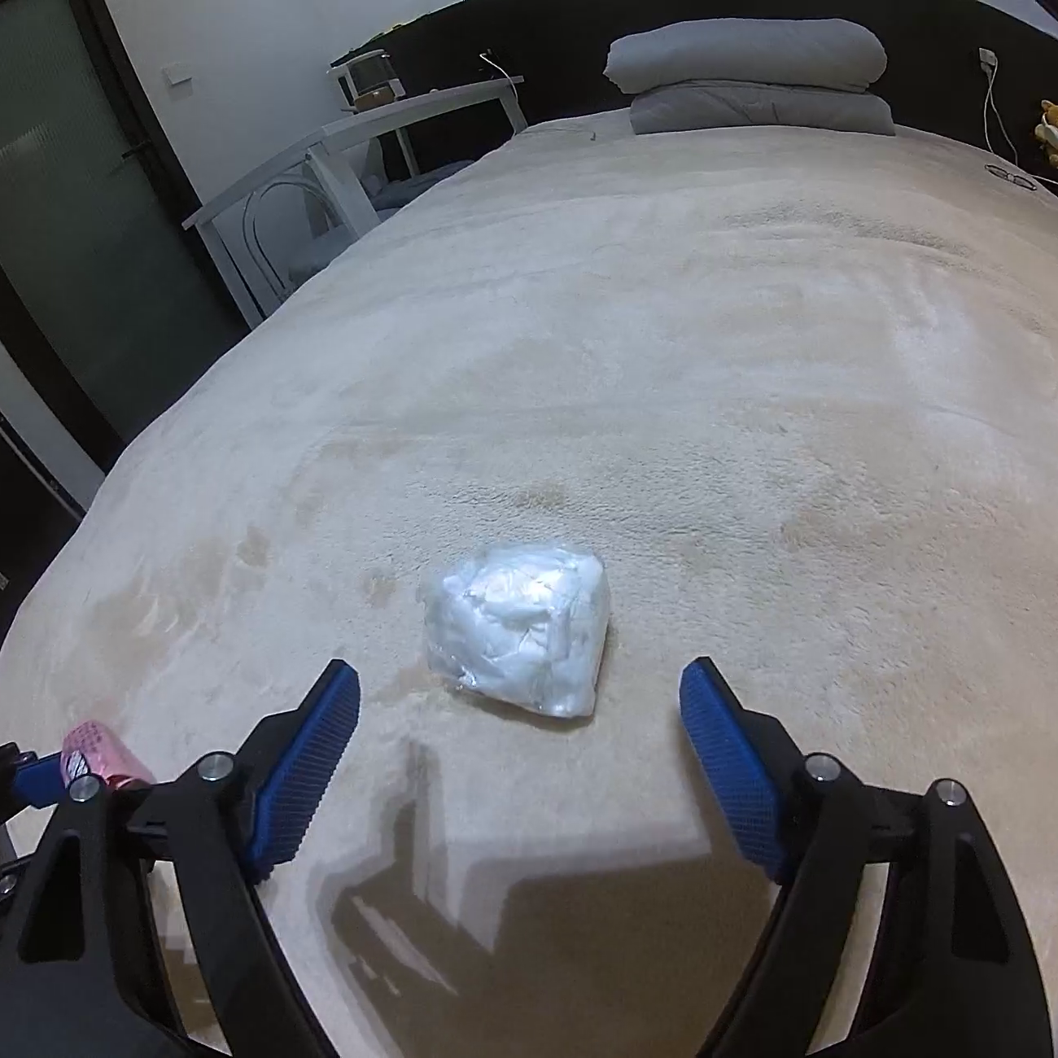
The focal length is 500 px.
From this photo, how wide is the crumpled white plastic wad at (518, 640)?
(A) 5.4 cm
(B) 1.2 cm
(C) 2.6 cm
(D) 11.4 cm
(A) 5.4 cm
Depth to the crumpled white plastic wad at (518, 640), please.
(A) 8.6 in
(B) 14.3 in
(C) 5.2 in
(C) 5.2 in
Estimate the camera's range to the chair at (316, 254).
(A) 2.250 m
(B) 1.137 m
(B) 1.137 m
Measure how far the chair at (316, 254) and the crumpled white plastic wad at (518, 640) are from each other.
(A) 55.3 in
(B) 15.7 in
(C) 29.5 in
(A) 55.3 in
